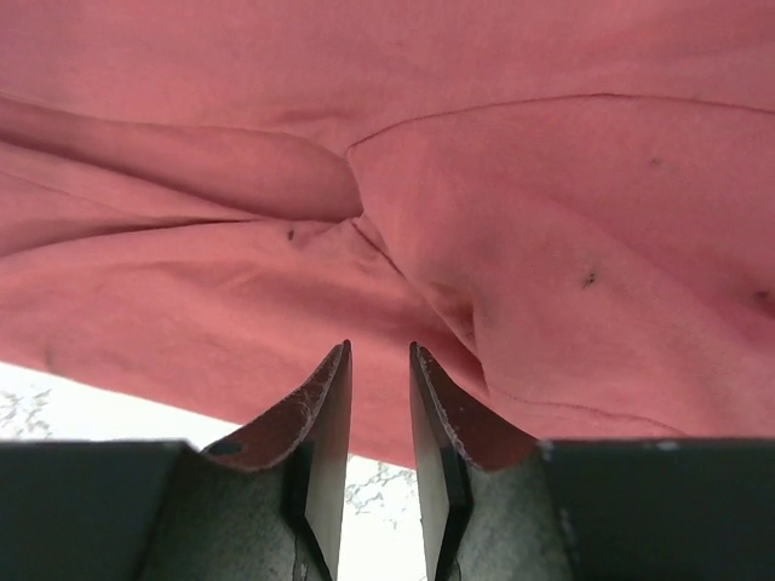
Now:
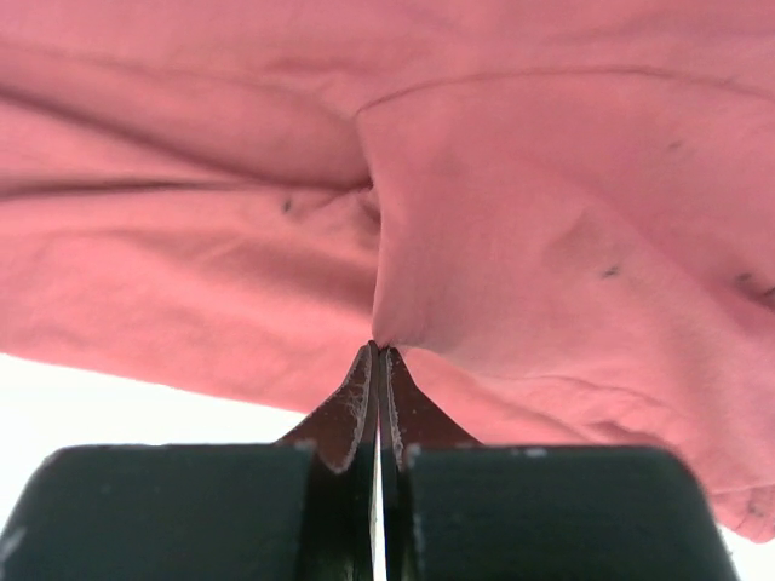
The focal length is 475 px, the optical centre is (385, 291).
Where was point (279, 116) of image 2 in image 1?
[286, 162]
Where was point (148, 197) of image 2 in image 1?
[179, 232]
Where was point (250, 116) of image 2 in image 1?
[263, 163]
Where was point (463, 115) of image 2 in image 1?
[437, 147]
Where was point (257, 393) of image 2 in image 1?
hidden
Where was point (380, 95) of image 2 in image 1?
[365, 135]
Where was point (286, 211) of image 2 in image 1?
[290, 239]
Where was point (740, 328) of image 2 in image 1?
[744, 339]
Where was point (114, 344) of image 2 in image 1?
[153, 368]
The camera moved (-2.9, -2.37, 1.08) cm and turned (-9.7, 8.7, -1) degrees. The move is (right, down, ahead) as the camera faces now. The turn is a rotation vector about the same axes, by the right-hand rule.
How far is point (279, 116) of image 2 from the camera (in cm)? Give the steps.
Match in image 1: (286, 162)
Lens distortion: small
Without the rotation = (286, 162) rotated by (9.7, -8.7, 1) degrees = (201, 59)
Shift in x = 201 - 279 = -78 px
Pixels from centre = 201 - 385 = -184 px
Depth = (focal length · move right - pixels from centre · move ahead) / shift = (475 · (-2.9) - (-184) · 1.08) / (-78) = (-1377.5 - (-198.72)) / (-78) = -1178.78 / (-78) = 15.1 cm
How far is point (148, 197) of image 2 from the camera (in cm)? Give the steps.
Match in image 1: (179, 232)
Lens distortion: small
Without the rotation = (179, 232) rotated by (9.7, -8.7, 1) degrees = (78, 134)
Shift in x = 78 - 148 = -70 px
Pixels from centre = 78 - 385 = -307 px
Depth = (focal length · move right - pixels from centre · move ahead) / shift = (475 · (-2.9) - (-307) · 1.08) / (-70) = (-1377.5 - (-331.56)) / (-70) = -1045.94 / (-70) = 14.9 cm
